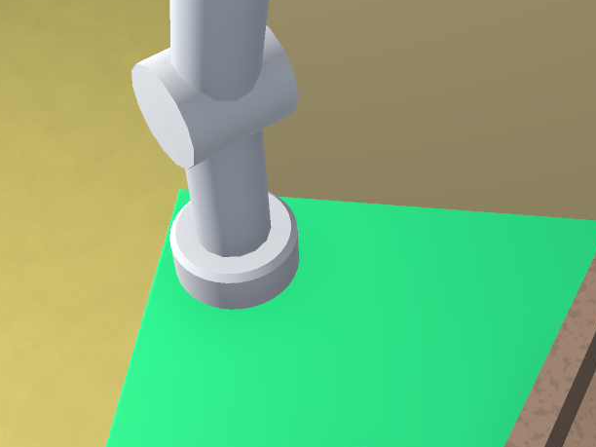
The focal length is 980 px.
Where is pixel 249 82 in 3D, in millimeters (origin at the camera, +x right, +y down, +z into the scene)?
(-24, -71, 496)

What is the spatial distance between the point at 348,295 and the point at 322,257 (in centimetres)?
3.5

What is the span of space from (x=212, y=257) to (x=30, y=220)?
1.16 meters

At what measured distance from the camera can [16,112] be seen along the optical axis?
186.5 cm

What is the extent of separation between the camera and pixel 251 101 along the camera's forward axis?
50.6 cm

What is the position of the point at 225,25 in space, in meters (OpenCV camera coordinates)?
(-0.033, -0.090, 0.448)

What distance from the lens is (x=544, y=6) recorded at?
0.90 meters

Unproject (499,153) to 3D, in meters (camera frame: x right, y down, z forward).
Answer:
(0.215, -0.075, 1.051)

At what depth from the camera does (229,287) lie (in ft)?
1.95

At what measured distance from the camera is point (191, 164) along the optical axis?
1.683ft

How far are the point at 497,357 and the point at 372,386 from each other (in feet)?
0.25

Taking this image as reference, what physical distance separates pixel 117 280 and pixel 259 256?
1035 mm

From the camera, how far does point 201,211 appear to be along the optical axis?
1.884 ft

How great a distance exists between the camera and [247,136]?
0.53 meters

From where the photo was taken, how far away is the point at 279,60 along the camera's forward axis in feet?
1.67

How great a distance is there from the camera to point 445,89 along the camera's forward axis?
39.08 inches
